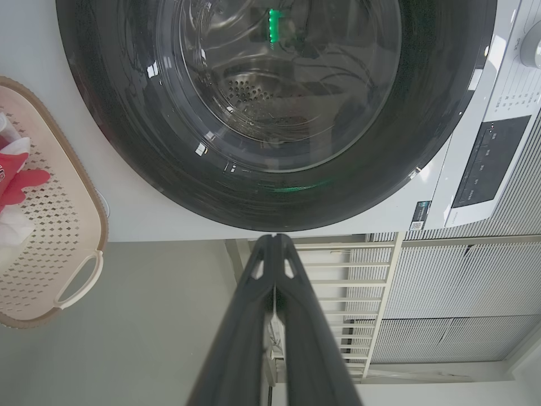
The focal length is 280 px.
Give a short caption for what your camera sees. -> Gripper facing a front-loading washing machine
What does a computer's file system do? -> It organizes how data is stored, named and found on a storage device.
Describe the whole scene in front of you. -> A white front-loading washer with a large dark round door fills much of the view, and the dark gripper points toward it from the bottom edge. A pale perforated basket holding red and white items is on the left. The view appears turned on its side, with a pale slatted rack and ribbed panels at the lower right.
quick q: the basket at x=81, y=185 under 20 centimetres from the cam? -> no
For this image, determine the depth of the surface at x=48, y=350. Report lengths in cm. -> 50.0 centimetres
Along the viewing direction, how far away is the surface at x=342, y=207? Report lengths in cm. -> 41.0 centimetres
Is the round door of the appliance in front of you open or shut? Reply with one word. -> Shut
